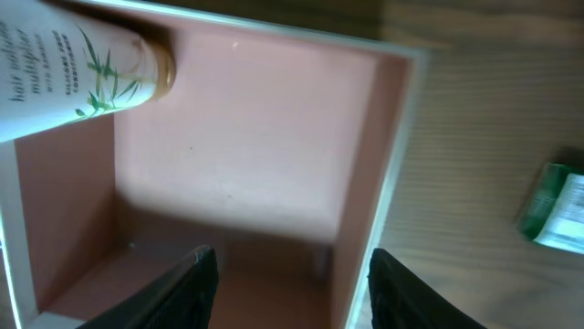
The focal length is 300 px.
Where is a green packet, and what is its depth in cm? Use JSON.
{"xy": [552, 211], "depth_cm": 19.4}
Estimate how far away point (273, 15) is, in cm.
19.6
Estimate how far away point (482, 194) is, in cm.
21.9
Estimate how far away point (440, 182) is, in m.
0.220
